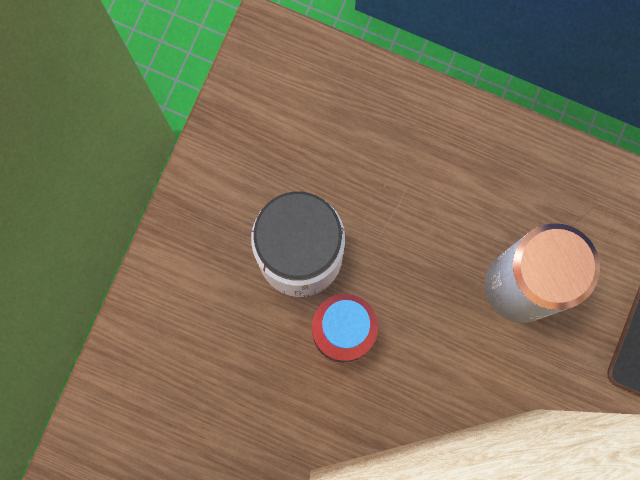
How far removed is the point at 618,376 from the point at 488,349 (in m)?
0.09

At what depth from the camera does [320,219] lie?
0.74m

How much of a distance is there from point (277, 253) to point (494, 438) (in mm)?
177

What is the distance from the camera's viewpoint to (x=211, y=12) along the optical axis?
5.802ft

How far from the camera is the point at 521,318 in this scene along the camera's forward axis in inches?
31.86

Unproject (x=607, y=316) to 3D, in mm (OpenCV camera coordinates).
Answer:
(205, 55, 849)

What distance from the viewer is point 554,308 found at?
2.359 ft

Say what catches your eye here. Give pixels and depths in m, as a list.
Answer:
- bottle [344, 328]: 0.745 m

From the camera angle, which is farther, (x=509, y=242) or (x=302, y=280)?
(x=509, y=242)

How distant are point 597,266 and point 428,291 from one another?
160 millimetres

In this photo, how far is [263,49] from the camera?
0.88 metres

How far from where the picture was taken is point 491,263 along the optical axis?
854 millimetres

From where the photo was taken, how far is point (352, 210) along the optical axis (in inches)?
33.83

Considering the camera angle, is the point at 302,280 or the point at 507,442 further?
the point at 302,280

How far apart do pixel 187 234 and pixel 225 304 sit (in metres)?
0.06

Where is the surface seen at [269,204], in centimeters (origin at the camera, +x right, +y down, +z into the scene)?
(-3.2, -2.2, 74.6)

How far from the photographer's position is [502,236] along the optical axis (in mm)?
857

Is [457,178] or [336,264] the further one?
[457,178]
